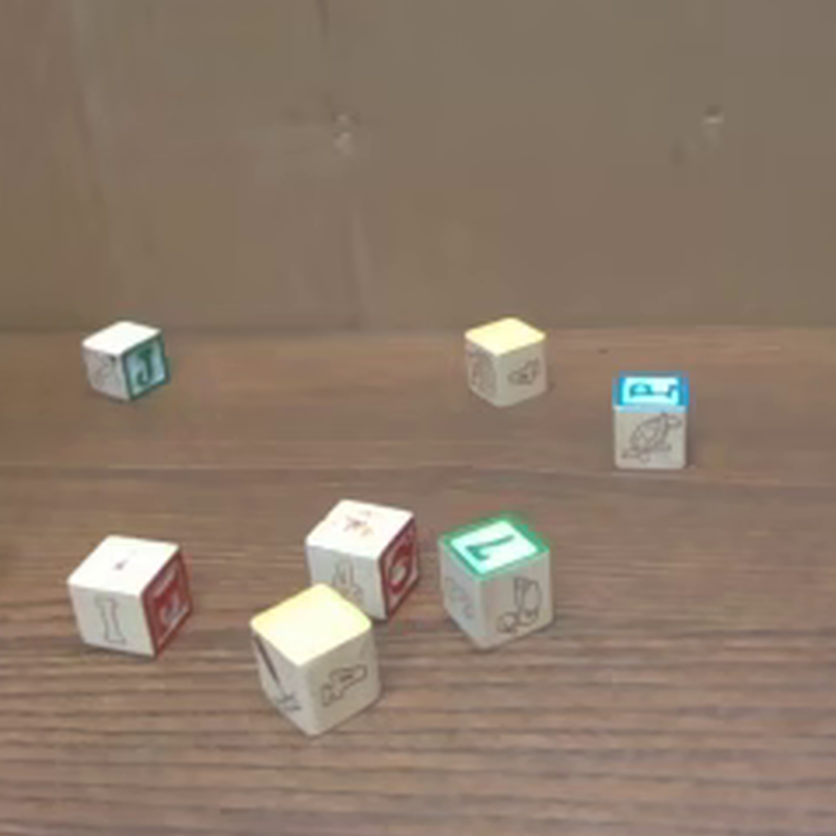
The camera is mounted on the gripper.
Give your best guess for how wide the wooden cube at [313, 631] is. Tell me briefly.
Around 0.041 m across.

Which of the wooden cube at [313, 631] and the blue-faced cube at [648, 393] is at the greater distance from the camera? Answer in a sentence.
It's the blue-faced cube.

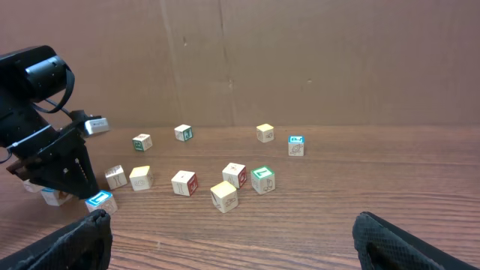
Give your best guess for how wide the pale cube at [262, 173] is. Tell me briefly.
Around 0.037 m across.

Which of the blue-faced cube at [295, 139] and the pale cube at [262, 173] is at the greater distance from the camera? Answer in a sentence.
It's the blue-faced cube.

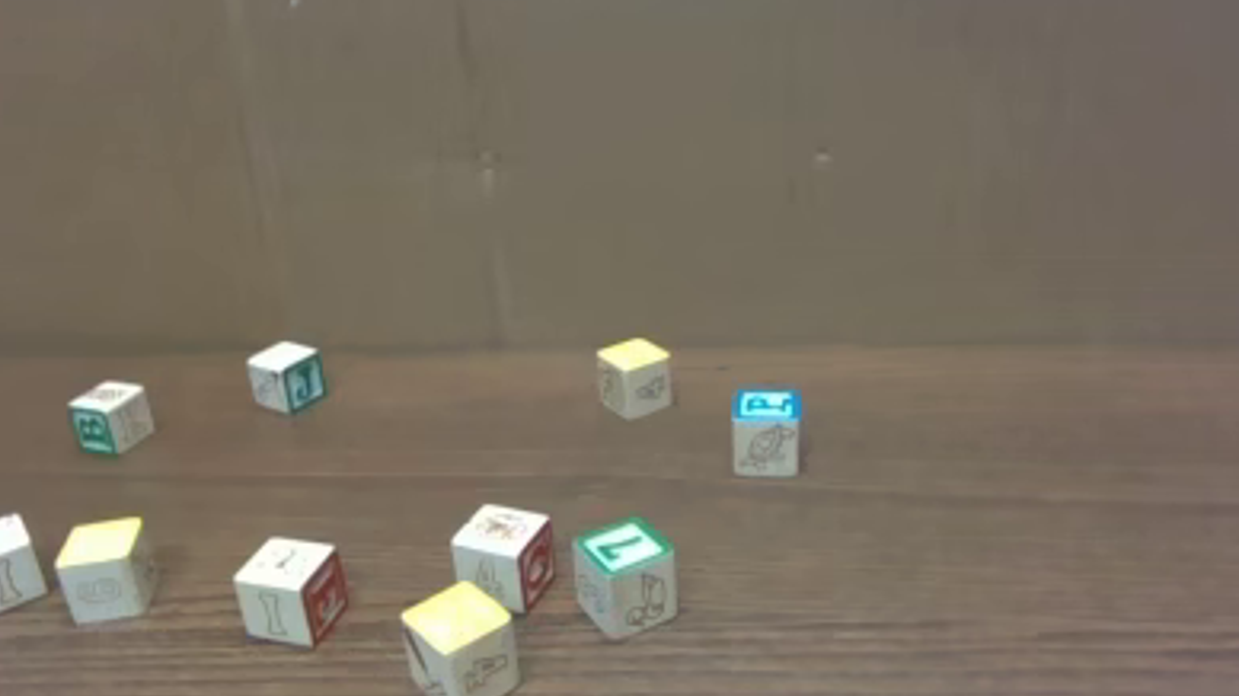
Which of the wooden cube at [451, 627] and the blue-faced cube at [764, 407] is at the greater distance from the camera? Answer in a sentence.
It's the blue-faced cube.

